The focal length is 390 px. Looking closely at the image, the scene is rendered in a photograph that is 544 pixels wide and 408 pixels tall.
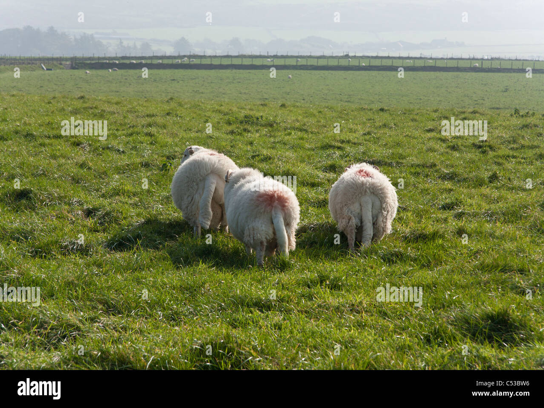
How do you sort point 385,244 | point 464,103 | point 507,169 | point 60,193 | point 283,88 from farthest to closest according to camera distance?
point 283,88, point 464,103, point 507,169, point 60,193, point 385,244

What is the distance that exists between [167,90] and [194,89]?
2836 mm

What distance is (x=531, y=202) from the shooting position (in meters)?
7.04

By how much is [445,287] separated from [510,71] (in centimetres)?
6843

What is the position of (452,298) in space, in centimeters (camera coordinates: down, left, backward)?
(98, -186, -401)

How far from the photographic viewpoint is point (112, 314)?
4046 millimetres

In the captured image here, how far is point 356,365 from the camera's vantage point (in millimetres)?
3017

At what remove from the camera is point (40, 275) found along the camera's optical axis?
451 centimetres

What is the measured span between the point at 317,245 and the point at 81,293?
323 cm

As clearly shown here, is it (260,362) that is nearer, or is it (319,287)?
(260,362)

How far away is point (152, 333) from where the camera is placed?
357 cm

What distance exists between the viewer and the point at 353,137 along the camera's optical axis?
1268 cm

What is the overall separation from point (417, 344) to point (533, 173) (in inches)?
307

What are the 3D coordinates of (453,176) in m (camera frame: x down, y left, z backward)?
(-0.64, -4.33, -9.26)

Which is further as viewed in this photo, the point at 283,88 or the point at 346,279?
the point at 283,88

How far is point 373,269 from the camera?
4886mm

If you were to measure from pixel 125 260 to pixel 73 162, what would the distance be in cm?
507

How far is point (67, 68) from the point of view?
64571 millimetres

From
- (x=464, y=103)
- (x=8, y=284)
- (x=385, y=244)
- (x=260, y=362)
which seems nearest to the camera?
(x=260, y=362)

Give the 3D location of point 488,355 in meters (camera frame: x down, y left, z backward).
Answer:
(1.19, -1.71, -3.07)

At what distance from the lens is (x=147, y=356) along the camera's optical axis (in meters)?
3.19

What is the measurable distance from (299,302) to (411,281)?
136 centimetres

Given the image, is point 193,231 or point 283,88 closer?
point 193,231
